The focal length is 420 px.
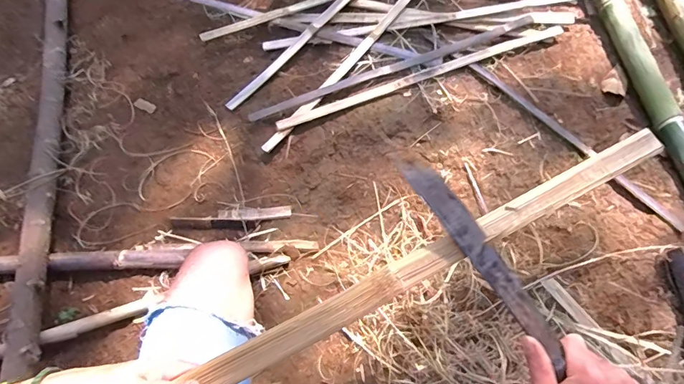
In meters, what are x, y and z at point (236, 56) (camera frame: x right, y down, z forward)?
(-0.329, -0.423, 1.301)

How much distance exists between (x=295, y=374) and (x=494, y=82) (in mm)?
920

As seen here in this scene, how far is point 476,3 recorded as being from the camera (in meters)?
1.353

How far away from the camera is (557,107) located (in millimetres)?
1141

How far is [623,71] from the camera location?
1.160 meters

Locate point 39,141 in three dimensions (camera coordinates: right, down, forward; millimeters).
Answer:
(-821, -137, 1134)

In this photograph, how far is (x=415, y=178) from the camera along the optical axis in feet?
1.356

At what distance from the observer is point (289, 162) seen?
1.112m

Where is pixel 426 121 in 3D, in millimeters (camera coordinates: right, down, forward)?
(226, -190, 1124)

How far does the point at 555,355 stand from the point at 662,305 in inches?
25.81

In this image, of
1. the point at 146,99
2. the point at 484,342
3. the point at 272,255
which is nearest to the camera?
the point at 484,342

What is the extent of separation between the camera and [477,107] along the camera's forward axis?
3.761 ft

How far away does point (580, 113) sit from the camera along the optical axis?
1.128m

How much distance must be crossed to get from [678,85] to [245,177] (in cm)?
122.0

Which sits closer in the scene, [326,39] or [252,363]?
[252,363]

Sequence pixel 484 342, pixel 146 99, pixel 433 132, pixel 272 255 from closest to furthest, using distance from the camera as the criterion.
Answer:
pixel 484 342, pixel 272 255, pixel 433 132, pixel 146 99

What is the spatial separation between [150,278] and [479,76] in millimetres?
1012

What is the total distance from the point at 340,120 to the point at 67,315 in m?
0.803

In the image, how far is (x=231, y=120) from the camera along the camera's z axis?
45.98 inches

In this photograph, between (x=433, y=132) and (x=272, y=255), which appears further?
(x=433, y=132)

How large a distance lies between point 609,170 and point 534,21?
0.985m

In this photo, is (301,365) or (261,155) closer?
(301,365)

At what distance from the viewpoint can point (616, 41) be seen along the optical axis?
1198 mm
